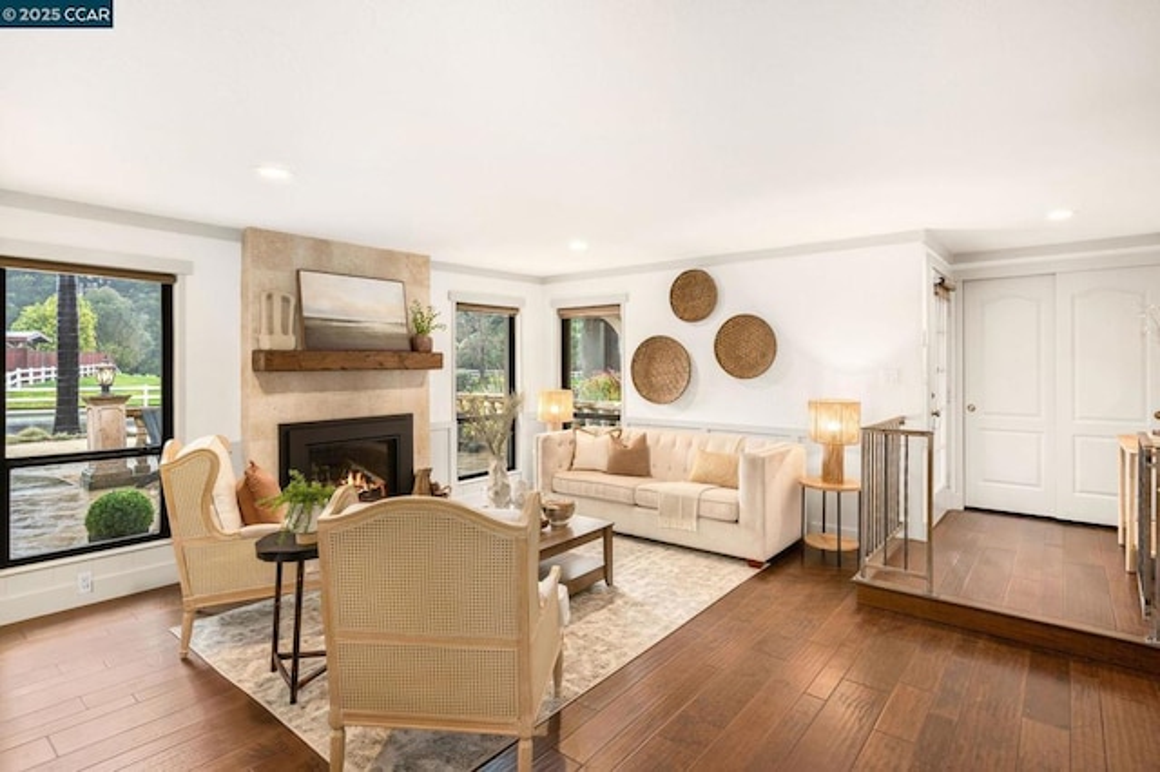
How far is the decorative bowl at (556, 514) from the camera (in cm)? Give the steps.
Edge pixels: (541, 511), (575, 511)
Actual size ≈ 21.6 cm
Apparent size = 575 - 541 = 34 px
Focal length ≈ 600 px
Depth = focal length · actual size / apparent size = 600 · 21.6 / 34 = 381.2 cm
